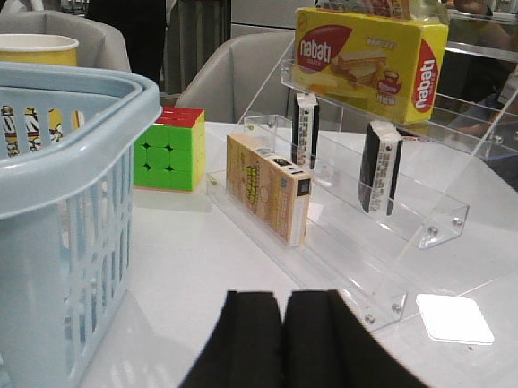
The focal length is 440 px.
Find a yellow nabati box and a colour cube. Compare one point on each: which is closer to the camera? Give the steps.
Yellow nabati box: pixel (372, 63), depth ≈ 44.6 cm
Colour cube: pixel (171, 148), depth ≈ 56.6 cm
Compare the depths: 44.6 < 56.6
Closer: yellow nabati box
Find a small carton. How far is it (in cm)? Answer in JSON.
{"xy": [272, 185], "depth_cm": 47.9}
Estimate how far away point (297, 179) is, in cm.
44.4
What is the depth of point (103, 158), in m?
0.224
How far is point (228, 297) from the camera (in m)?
0.109
